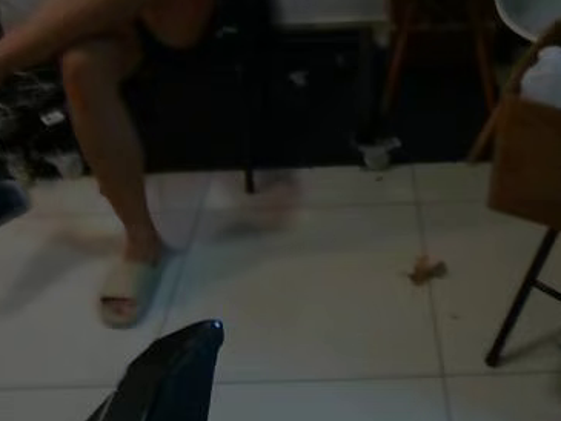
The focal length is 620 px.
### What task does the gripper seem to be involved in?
It may be picking up litter from the floor, though the photo doesn't show this for certain.

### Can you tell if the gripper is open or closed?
No, only one dark finger-like part is visible at the bottom edge, so it isn't clear whether the gripper is open or closed.

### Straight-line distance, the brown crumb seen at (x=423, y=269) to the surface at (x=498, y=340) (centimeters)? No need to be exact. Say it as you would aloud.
twenty-eight centimetres

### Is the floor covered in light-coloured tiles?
Yes, the floor has light-coloured tiles.

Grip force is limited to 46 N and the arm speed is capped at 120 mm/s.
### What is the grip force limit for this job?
The grip force limit is 46 N.

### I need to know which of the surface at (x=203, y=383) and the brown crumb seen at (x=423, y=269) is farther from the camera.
the brown crumb seen at (x=423, y=269)

